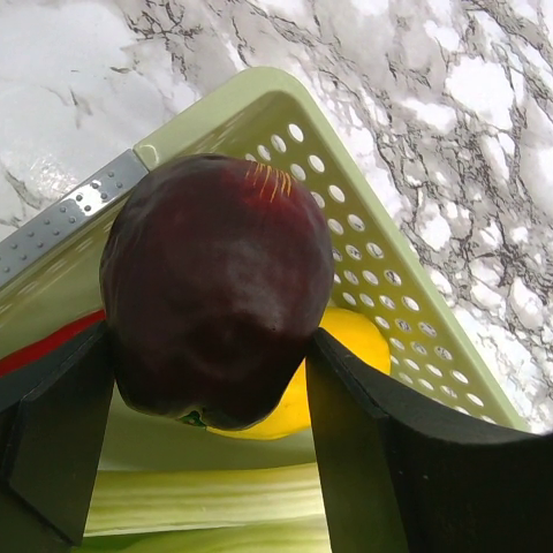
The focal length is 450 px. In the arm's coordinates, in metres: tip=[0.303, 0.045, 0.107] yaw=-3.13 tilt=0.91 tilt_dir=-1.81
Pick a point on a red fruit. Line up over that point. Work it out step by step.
Red fruit: pixel (217, 264)
Going straight down, the gripper lands at: (207, 338)
Offset right in the image ≈ -0.008 m (measured in the arm's xy plane; from this camera angle, the point appears right of the landing spot)
Offset up in the image ≈ 0.023 m
Image right, in the arm's axes = (cos(yaw), sin(yaw)) = (cos(-3.13), sin(-3.13)) = (-1.000, -0.012)
Image up, in the arm's axes = (-sin(yaw), cos(yaw)) = (0.012, -1.000)
Move = offset right × image right + offset up × image up = -0.008 × (-1.000, -0.012) + 0.023 × (0.012, -1.000) = (0.008, -0.023) m
Target = tip + move = (0.303, 0.045) + (0.008, -0.023) = (0.311, 0.022) m
Distance to move = √(0.008² + (-0.023)²) = 0.024 m
Lined up to begin with (within 0.02 m)? 0.024 ≥ 0.02, so no
